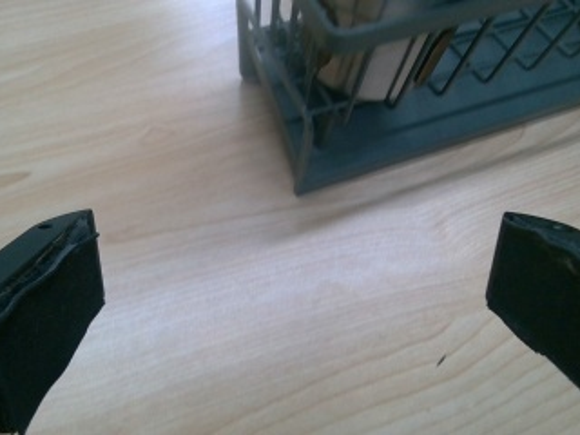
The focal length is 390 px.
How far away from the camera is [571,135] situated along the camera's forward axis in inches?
10.13

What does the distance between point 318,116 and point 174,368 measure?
0.141m

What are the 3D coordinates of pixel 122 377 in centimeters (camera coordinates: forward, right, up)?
(17.0, -7.6, -7.2)

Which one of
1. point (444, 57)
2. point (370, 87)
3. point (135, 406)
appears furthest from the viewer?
point (444, 57)

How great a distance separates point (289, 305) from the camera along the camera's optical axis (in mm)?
193

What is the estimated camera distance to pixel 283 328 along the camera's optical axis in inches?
7.39

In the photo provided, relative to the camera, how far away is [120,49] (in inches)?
10.05

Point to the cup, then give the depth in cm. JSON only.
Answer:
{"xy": [363, 62], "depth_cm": 16.8}

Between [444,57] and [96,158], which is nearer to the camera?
[96,158]

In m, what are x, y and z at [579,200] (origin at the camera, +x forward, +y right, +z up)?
(0.236, 0.162, 0.010)

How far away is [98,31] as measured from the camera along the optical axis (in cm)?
26.1

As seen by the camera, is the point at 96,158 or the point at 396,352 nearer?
the point at 396,352

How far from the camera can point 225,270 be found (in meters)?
0.197

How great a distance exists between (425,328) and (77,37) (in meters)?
0.283

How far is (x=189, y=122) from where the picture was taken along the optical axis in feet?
0.770

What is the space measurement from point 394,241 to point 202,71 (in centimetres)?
16.1

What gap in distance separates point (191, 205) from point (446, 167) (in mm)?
149

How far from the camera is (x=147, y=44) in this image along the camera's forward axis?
260 millimetres
